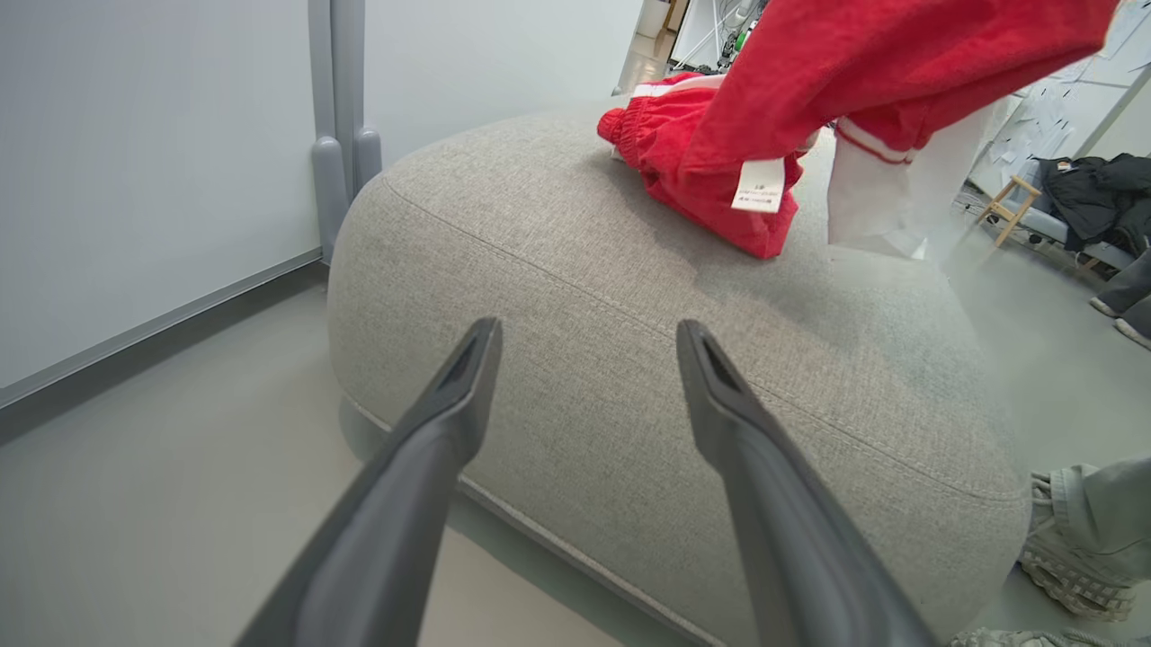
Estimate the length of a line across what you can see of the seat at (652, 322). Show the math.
Actual size ≈ 50.1 cm
Edge pixels: (404, 157), (1012, 562)
Apparent size = √((1012 - 404)² + (562 - 157)²) = 731 px
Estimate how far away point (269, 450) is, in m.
0.461
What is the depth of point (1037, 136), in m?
2.898
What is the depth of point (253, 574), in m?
0.374
